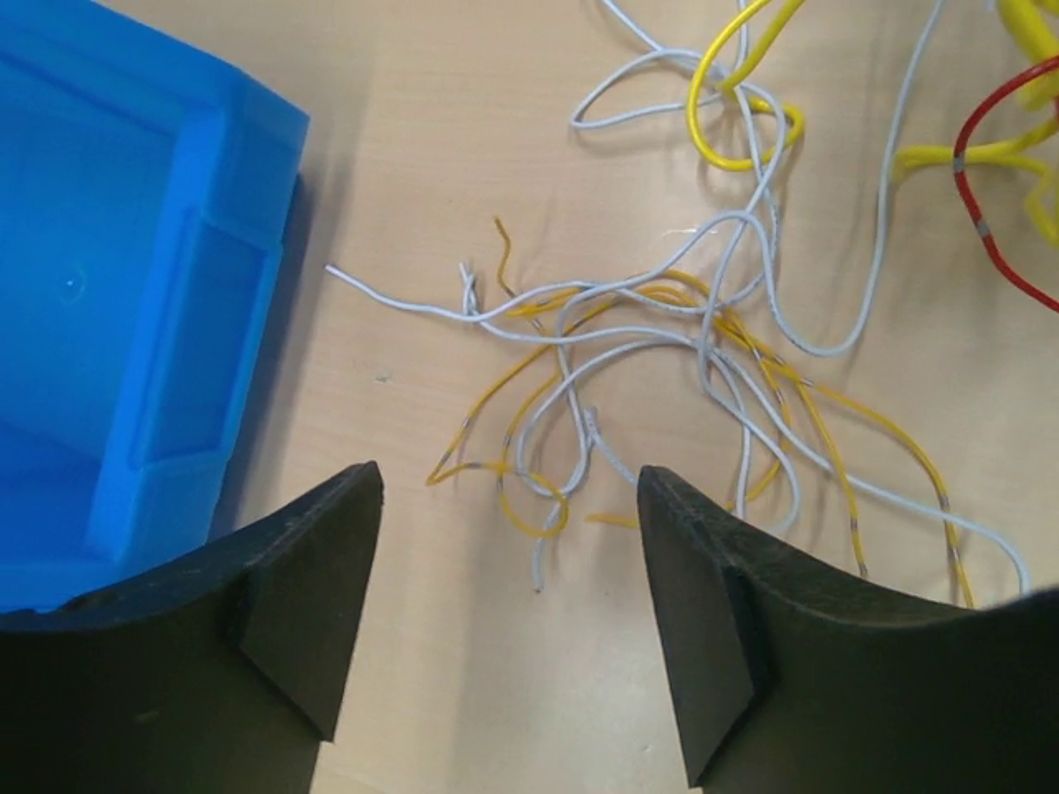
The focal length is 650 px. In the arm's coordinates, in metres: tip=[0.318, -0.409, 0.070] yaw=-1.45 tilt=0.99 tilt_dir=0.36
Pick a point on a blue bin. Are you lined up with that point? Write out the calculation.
Blue bin: at (149, 157)
Going straight down, the gripper lands at: (571, 468)
Error right in the picture ~ -0.163 m
Error up in the picture ~ 0.118 m
Picture right, in the arm's axes = (cos(yaw), sin(yaw)) = (cos(-1.45), sin(-1.45)) = (0.121, -0.993)
Picture up, in the arm's axes = (-sin(yaw), cos(yaw)) = (0.993, 0.121)
Move = error right * picture right + error up * picture up = -0.163 * (0.121, -0.993) + 0.118 * (0.993, 0.121) = (0.097, 0.176) m
New position = tip + move = (0.318, -0.409) + (0.097, 0.176) = (0.415, -0.233) m
Distance to move = sqrt(0.097**2 + 0.176**2) = 0.201 m
Lined up (within 0.02 m)? 0.201 >= 0.02, so no
